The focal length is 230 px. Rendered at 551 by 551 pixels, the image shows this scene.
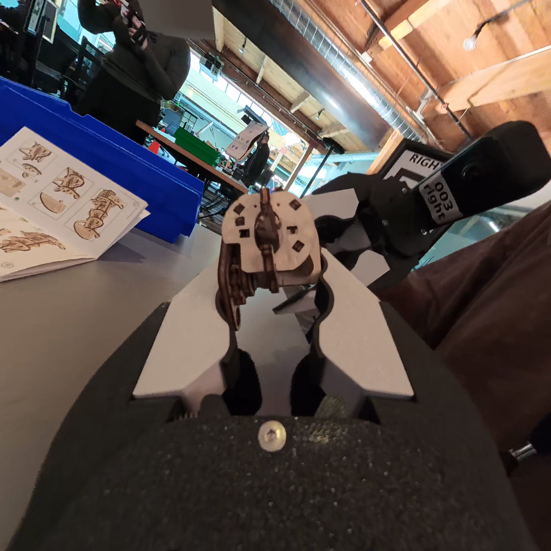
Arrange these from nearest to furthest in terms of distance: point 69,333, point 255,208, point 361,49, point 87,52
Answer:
1. point 255,208
2. point 69,333
3. point 87,52
4. point 361,49

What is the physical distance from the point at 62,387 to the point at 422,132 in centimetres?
480.9

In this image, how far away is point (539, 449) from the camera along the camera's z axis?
19.9 cm

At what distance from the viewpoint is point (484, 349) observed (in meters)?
0.26

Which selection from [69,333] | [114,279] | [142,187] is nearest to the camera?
[69,333]

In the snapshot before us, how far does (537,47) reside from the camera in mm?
2367

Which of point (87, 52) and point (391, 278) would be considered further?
point (87, 52)

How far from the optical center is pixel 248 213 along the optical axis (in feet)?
0.33

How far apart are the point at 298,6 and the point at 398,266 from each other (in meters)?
4.01

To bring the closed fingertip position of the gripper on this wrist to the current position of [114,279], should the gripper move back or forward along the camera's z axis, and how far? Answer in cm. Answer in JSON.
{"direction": "forward", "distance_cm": 10.0}

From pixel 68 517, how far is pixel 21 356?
0.542 ft

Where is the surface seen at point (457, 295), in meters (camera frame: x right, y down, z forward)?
(0.257, 0.028, 0.327)

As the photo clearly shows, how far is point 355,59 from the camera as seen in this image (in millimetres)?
3035

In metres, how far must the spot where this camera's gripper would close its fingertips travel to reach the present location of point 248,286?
0.06

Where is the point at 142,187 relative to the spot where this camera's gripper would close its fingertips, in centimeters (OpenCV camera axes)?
(-20.7, -12.2, 20.6)

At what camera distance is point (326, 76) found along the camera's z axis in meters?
3.53

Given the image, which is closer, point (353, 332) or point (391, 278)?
point (353, 332)

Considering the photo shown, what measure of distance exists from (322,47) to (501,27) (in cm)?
186.6

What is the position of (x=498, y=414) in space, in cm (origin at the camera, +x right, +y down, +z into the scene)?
(22.1, 13.8, 22.9)

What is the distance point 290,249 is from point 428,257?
4.56m

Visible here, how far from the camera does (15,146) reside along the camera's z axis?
27.0cm

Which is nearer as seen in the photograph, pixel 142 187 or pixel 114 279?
pixel 114 279

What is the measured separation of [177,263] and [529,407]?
0.44 meters

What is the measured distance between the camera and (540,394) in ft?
0.69

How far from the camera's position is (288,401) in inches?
9.52

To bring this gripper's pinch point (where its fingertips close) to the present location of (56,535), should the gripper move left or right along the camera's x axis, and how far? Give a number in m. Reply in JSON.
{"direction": "left", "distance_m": 0.036}

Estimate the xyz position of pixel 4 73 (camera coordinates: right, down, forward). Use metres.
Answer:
(-2.717, -2.029, 2.317)
